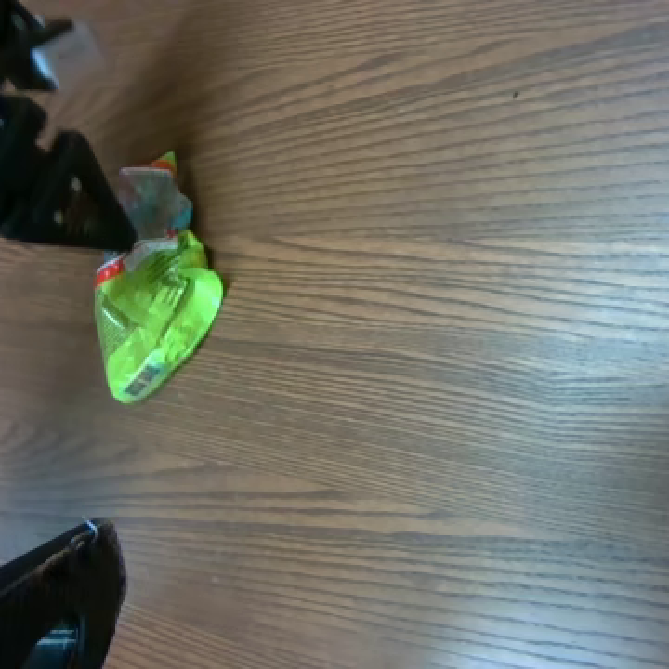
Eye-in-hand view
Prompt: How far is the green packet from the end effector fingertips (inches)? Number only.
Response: 14.1

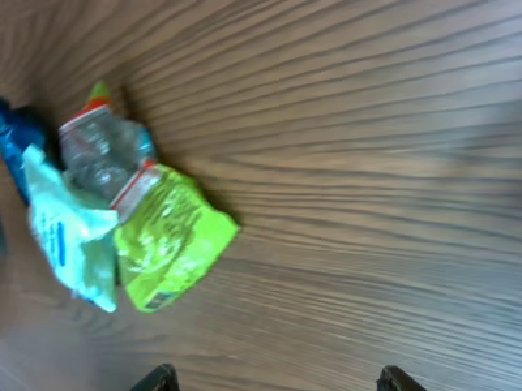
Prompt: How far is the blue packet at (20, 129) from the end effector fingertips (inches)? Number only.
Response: 13.9

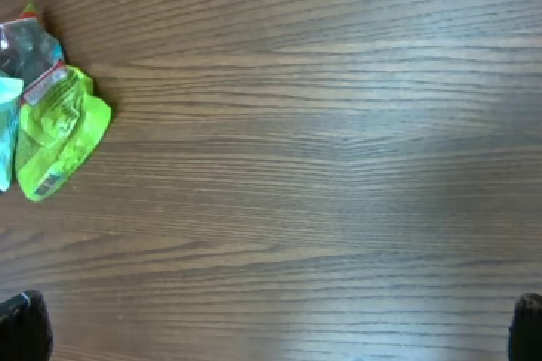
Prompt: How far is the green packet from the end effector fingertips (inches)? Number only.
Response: 15.4

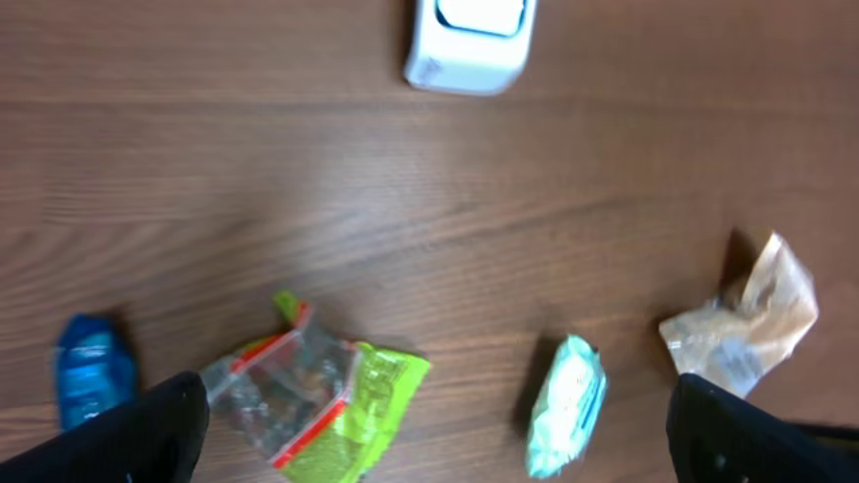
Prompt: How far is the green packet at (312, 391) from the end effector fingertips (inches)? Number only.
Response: 9.6

